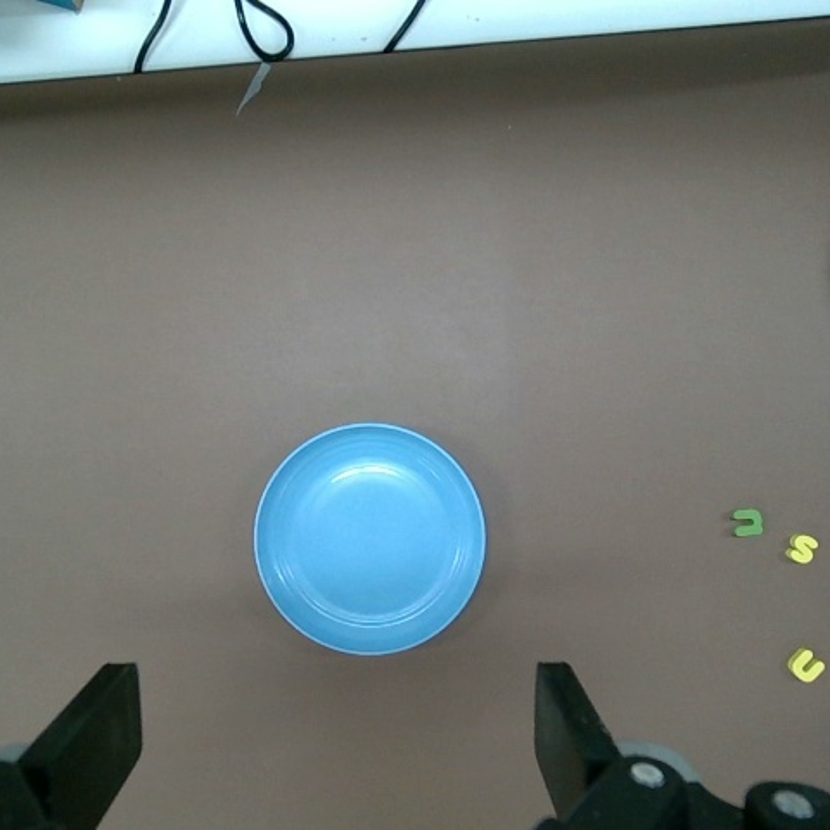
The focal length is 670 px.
Question: How far must the fingertips go to be at the blue plate at 370,519?
Answer: I'd put it at 16.7 inches.

